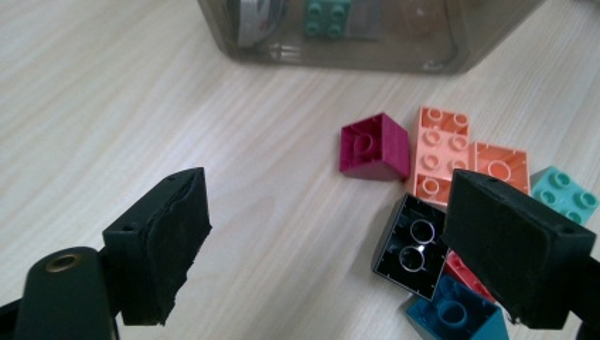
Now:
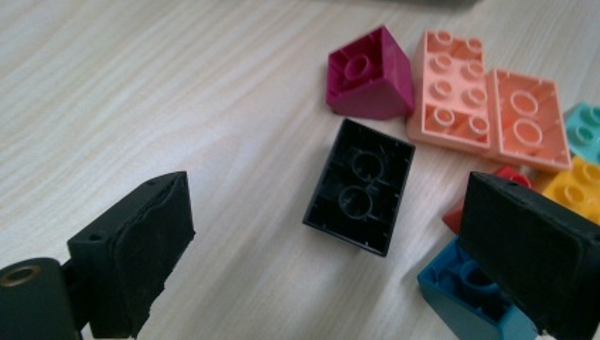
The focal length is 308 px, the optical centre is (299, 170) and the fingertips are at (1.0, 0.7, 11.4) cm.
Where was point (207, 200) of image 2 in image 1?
[251, 249]
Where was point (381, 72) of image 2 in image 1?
[380, 153]
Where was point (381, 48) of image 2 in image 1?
[381, 132]
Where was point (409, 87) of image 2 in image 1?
[405, 157]
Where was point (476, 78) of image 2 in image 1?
[460, 150]
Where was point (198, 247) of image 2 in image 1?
[246, 285]
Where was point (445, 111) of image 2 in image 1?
[431, 181]
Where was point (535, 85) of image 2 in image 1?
[509, 155]
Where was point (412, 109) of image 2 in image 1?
[407, 176]
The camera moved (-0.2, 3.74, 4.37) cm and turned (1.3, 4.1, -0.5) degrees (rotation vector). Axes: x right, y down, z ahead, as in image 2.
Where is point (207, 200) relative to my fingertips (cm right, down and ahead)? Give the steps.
Match in image 1: (251, 249)
Lens distortion: small
Corrected for the turn = (251, 249) rotated by (-1.3, -4.1, 0.5) degrees = (227, 257)
Shift in y = 257 - 200 = 57 px
Pixels from centre = 257 - 170 = 87 px
Depth = (focal length * move down - pixels from centre * move ahead) / shift = (308 * 3.74 - 87 * 4.37) / 57 = (1151.92 - 380.19) / 57 = 771.73 / 57 = 13.5 cm
Right of the camera = (x - centre x) * depth / focal length = (207 - 299) * 13.5 / 308 = -4.0 cm
Down from the camera = (y - centre y) * depth / focal length = (200 - 170) * 13.5 / 308 = 1.3 cm
Offset = (right, down, depth) - fingertips = (-4.0, 1.3, 13.5) - (1.0, 0.7, 11.4) = (-5.0, 0.6, 2.1) cm
Would closing now pinch that exact spot? no
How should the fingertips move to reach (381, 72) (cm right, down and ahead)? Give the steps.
Match in image 1: (380, 153)
Lens distortion: small
Corrected for the turn = (380, 153) rotated by (-1.3, -4.1, 0.5) degrees = (357, 161)
Shift in y = 161 - 72 = 89 px
Pixels from centre = 161 - 170 = -9 px
Depth = (focal length * move down - pixels from centre * move ahead) / shift = (308 * 3.74 - (-9) * 4.37) / 89 = (1151.92 - (-39.33)) / 89 = 1191.25 / 89 = 13.4 cm
Right of the camera = (x - centre x) * depth / focal length = (381 - 299) * 13.4 / 308 = 3.6 cm
Down from the camera = (y - centre y) * depth / focal length = (72 - 170) * 13.4 / 308 = -4.3 cm
Offset = (right, down, depth) - fingertips = (3.6, -4.3, 13.4) - (1.0, 0.7, 11.4) = (2.6, -5.0, 2.0) cm
Would closing now pinch that exact spot? no
